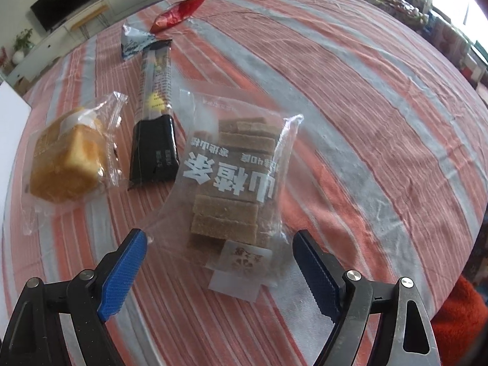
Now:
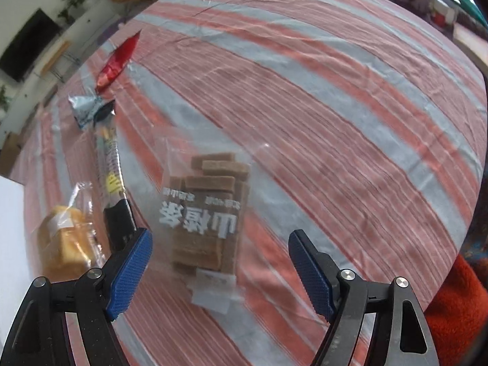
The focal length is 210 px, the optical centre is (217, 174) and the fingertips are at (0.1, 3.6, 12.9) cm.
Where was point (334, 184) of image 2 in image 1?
[387, 149]
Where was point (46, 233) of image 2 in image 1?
[55, 133]
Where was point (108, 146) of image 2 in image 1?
[159, 70]
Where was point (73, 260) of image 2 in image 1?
[80, 164]
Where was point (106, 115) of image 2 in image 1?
[162, 47]
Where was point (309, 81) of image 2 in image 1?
[365, 72]
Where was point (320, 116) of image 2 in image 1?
[374, 97]
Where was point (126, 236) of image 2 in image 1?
[161, 152]
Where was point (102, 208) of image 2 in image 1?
[136, 121]
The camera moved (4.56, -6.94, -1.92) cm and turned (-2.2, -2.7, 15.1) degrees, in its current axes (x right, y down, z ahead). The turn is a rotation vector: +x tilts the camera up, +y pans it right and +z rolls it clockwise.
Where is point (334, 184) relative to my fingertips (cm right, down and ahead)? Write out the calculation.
Match in image 1: (387, 149)
Lens distortion: too large to triangulate
Depth by eye ≈ 14.0 cm
Right of the camera ≈ 8.8 cm
Down from the camera ≈ 0.7 cm
Offset = (right, down, depth) - fingertips = (8.8, 0.7, 14.0) - (0.1, 3.6, 12.9) = (8.7, -2.9, 1.1) cm
Is that point where the fingertips would close? no
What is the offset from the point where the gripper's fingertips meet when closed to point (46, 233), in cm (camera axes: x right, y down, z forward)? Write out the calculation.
Match in image 1: (55, 133)
Lens distortion: too large to triangulate
Depth by eye ≈ 16.6 cm
Right of the camera ≈ -18.7 cm
Down from the camera ≈ 6.5 cm
Offset = (right, down, depth) - fingertips = (-18.7, 6.5, 16.6) - (0.1, 3.6, 12.9) = (-18.8, 2.9, 3.7) cm
Is that point where the fingertips would close? no
